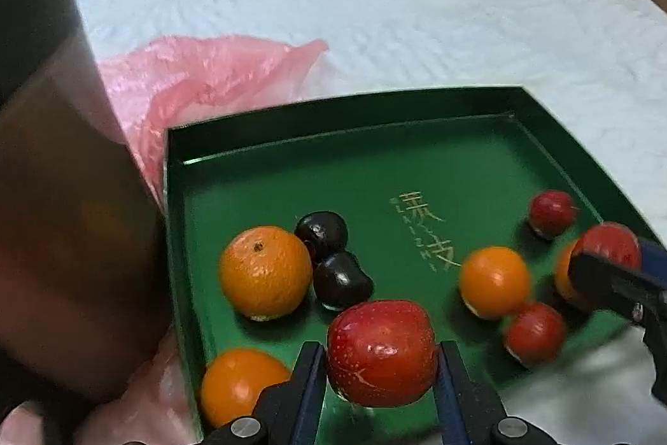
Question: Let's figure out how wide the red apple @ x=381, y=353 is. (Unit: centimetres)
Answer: 3.1 centimetres.

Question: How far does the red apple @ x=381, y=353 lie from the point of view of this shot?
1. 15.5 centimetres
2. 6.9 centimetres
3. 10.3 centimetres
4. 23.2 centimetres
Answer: 3

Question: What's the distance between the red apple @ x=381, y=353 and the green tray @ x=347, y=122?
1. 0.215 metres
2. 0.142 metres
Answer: 1

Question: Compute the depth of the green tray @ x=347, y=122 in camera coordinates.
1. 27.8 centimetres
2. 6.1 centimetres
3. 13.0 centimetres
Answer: 1

